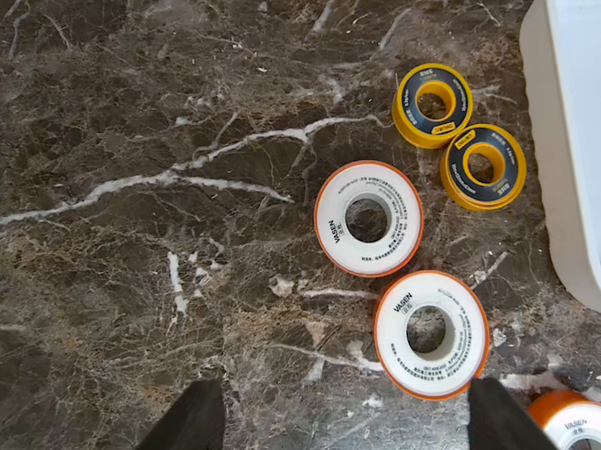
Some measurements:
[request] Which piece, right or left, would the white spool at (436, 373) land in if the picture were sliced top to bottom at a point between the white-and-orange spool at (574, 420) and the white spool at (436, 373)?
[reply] left
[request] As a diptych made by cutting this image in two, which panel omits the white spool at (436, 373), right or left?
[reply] left
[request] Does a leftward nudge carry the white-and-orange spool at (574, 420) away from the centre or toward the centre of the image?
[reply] toward the centre
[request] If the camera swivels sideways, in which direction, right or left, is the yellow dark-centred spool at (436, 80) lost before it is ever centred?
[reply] left
